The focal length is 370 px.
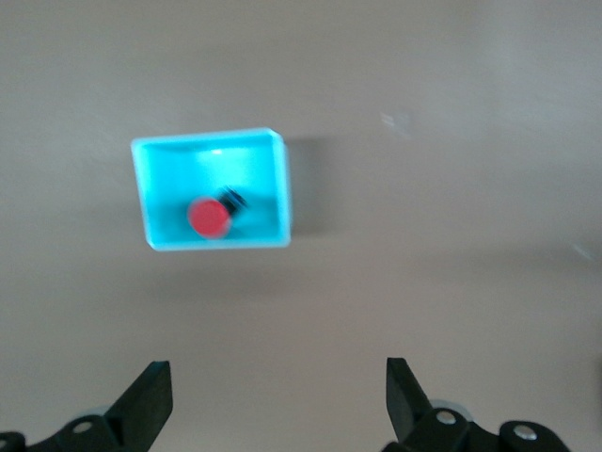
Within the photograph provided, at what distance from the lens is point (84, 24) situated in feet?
1.314

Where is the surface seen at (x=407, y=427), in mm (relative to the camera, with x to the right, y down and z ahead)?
(34, 64, 118)

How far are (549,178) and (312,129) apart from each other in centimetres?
25.6

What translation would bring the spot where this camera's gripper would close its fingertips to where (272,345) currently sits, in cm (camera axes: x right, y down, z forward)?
(-2.9, 8.1, 29.1)

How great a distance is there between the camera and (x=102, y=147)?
427 mm

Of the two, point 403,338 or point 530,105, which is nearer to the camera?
point 530,105

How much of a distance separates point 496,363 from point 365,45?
0.390 metres

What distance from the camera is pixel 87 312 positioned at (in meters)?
0.475

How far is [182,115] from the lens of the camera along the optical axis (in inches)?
16.12

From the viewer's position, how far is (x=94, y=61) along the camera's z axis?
408 millimetres

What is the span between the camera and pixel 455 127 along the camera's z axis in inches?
15.01

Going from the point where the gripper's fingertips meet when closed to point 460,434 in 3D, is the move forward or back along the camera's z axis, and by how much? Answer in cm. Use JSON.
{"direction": "back", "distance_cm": 6.7}

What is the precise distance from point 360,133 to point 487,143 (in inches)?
5.25

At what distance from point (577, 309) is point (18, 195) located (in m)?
0.678

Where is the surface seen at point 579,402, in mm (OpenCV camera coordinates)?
(326, 203, 427)

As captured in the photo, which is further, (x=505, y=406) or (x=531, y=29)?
(x=505, y=406)

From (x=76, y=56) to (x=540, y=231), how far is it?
55.1 cm

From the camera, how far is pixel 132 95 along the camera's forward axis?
41.1 cm

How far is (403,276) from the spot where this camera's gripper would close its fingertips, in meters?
0.285

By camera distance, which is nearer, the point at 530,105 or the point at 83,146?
the point at 530,105

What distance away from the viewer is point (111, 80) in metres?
0.410

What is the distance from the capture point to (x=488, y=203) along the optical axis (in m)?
0.393

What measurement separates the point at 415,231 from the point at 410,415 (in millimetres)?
312

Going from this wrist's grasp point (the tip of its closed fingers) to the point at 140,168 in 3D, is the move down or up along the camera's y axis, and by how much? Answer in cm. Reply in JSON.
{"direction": "up", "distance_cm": 12.3}

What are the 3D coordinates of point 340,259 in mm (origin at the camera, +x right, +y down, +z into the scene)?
(42, 34, 424)
